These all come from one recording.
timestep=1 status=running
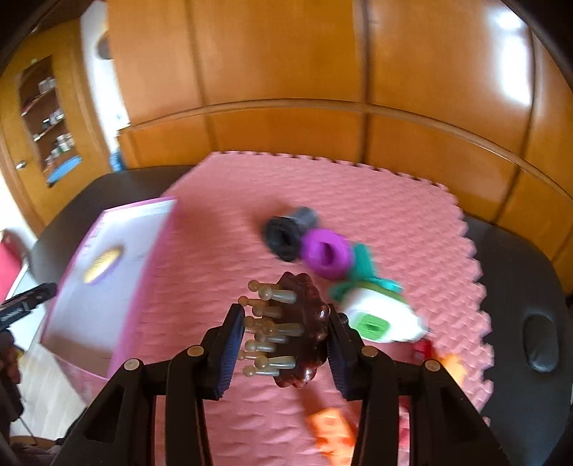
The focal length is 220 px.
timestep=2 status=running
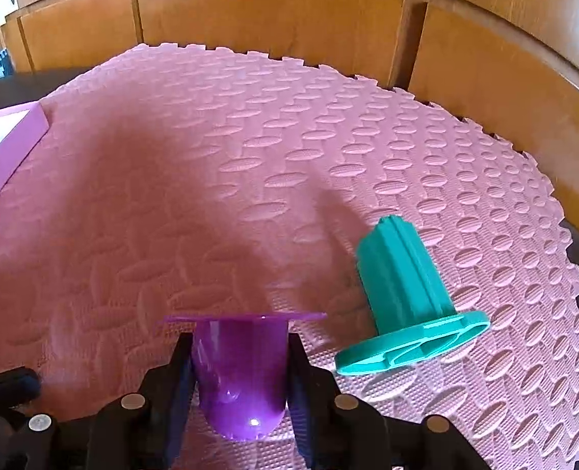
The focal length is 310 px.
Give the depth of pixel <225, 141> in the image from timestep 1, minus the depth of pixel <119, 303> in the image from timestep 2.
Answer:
0.37 meters.
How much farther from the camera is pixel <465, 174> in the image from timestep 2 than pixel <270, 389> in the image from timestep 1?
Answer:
0.06 meters.
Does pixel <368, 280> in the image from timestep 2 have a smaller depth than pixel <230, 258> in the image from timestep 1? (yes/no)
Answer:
Yes.
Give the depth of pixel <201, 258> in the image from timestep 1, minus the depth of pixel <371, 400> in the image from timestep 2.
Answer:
0.16 meters.
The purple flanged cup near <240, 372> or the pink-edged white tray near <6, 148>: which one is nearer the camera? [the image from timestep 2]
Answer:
The purple flanged cup.
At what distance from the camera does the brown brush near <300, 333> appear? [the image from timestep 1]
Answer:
Approx. 0.09 meters.
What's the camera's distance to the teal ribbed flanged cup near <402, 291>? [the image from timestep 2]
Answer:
Approx. 0.11 meters.
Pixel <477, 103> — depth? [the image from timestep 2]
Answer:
Approx. 0.30 meters.
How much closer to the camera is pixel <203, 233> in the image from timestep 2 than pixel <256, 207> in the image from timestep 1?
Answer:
0.18 meters.
